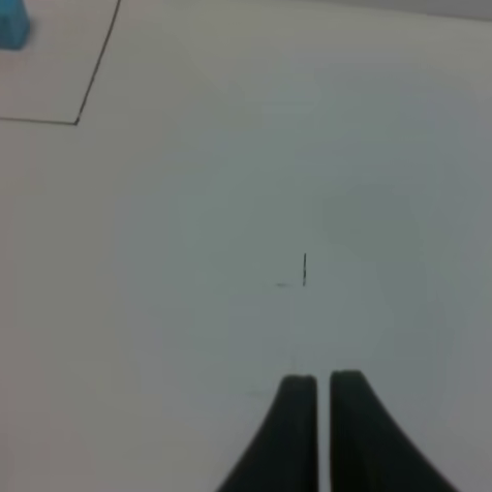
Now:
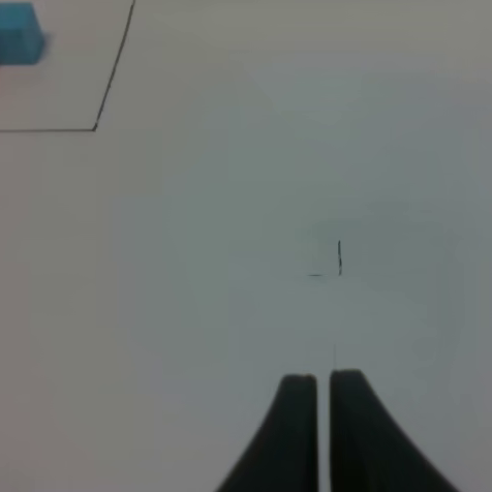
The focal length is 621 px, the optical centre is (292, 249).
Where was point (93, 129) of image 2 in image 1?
[75, 123]
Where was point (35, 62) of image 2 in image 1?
[20, 47]
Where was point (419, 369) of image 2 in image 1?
[372, 376]
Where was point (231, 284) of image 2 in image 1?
[203, 286]
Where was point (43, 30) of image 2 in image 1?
[30, 15]
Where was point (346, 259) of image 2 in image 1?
[313, 268]
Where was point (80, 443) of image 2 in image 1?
[54, 430]
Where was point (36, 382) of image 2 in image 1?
[14, 370]
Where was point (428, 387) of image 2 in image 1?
[379, 393]
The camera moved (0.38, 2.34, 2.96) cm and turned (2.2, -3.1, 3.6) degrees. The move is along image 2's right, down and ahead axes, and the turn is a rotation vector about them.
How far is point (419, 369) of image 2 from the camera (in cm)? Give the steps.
Same point in image 1: (372, 376)
Lens distortion: small
Without the rotation = (372, 376) rotated by (-2.2, 3.1, -3.6) degrees = (416, 396)
Disparity in y = 396 - 369 = 27 px
Pixels from centre = 396 - 249 = 147 px
Depth = (focal length × move down - pixels from centre × move ahead) / disparity = (621 × 2.34 - 147 × 2.96) / 27 = (1453.14 - 435.12) / 27 = 1018.02 / 27 = 37.7 cm
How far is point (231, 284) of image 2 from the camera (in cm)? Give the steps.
Same point in image 1: (203, 286)
Lens distortion: small
Without the rotation = (203, 286) rotated by (-2.2, 3.1, -3.6) degrees = (240, 314)
Disparity in y = 314 - 284 = 30 px
Pixels from centre = 314 - 249 = 65 px
Depth = (focal length × move down - pixels from centre × move ahead) / disparity = (621 × 2.34 - 65 × 2.96) / 30 = (1453.14 - 192.4) / 30 = 1260.74 / 30 = 42.0 cm
